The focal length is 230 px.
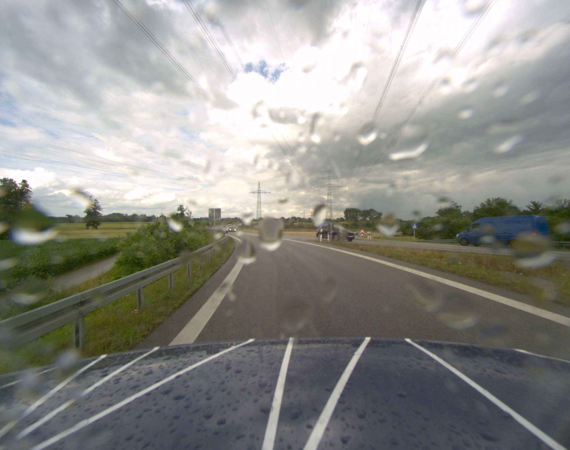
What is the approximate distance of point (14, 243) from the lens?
4732 centimetres

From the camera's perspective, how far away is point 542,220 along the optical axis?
50.9 feet

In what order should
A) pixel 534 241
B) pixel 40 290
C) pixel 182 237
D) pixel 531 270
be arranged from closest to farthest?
pixel 531 270 → pixel 182 237 → pixel 40 290 → pixel 534 241

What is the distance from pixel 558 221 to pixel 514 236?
8.18 ft

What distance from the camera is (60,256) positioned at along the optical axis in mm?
28069

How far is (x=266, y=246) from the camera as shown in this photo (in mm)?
16830

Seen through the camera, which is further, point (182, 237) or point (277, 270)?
point (182, 237)

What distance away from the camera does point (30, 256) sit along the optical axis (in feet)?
90.5

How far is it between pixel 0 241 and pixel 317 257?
234 feet

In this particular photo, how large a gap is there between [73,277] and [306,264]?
86.9 ft

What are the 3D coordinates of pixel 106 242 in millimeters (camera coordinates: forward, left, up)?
(46441, 35681, -3382)

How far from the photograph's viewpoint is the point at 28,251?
1269 inches

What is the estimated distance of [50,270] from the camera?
23.9m

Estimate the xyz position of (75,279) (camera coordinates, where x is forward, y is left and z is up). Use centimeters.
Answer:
(2260, 2034, -528)

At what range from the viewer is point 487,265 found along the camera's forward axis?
8.44 meters

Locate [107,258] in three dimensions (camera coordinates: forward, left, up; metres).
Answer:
(34.16, 26.09, -4.98)

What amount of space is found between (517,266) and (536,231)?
40.9 ft

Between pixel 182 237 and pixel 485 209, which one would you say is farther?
pixel 485 209

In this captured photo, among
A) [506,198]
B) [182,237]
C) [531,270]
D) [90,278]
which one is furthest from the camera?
[506,198]

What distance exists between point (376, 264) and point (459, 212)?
83.0m

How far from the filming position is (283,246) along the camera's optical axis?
52.3 ft

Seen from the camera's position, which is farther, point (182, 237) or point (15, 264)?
point (15, 264)

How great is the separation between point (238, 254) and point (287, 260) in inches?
155
